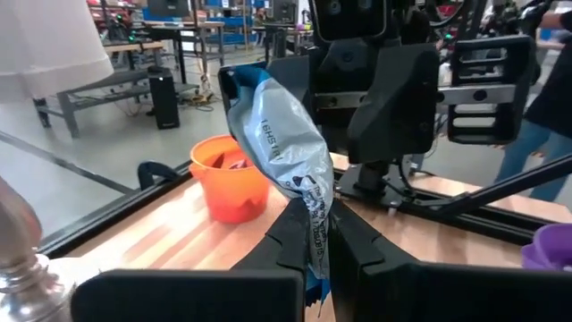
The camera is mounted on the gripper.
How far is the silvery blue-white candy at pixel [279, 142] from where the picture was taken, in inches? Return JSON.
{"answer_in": 4.2}
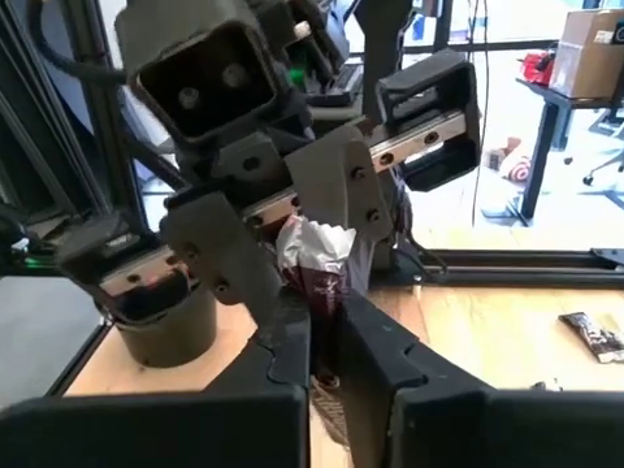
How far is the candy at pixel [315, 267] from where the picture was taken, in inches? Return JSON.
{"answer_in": 4.0}
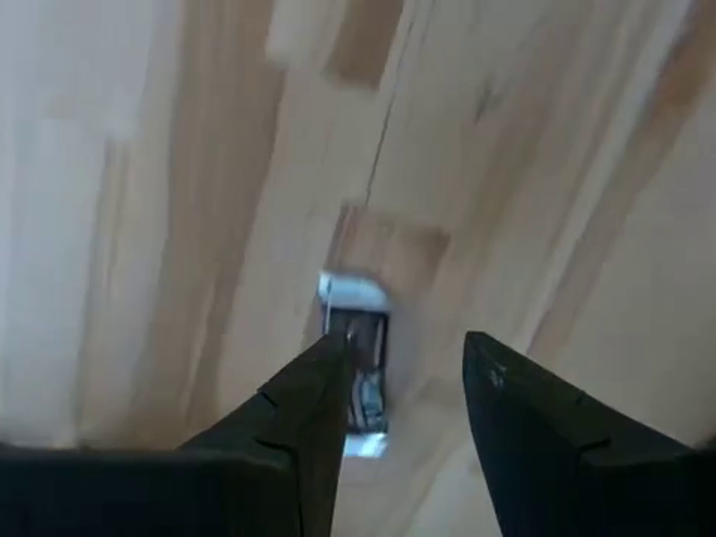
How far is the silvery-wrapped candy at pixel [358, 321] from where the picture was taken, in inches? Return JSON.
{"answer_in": 7.9}
